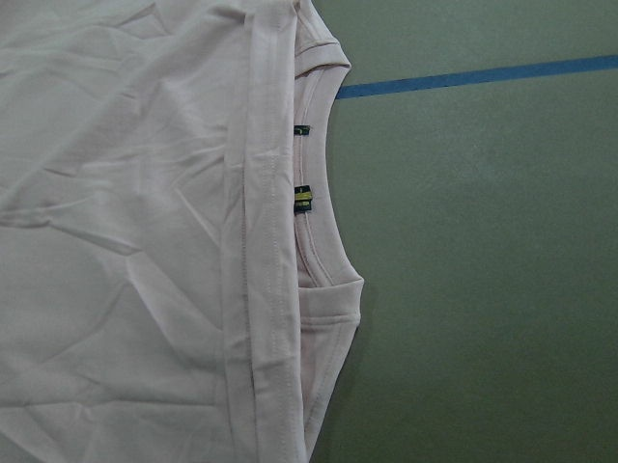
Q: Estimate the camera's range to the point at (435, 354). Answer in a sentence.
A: The range from the camera to the point at (435, 354) is 23.2 centimetres.
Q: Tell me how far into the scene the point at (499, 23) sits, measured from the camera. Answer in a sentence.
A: Relative to the camera, the point at (499, 23) sits at a depth of 30.1 centimetres.
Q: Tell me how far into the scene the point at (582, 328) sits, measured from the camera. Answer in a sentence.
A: From where the picture was taken, the point at (582, 328) is about 22.5 centimetres away.
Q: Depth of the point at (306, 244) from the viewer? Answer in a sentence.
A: The point at (306, 244) is at a depth of 26.5 centimetres.
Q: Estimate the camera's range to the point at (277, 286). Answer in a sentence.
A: The point at (277, 286) sits 25.2 centimetres from the camera.
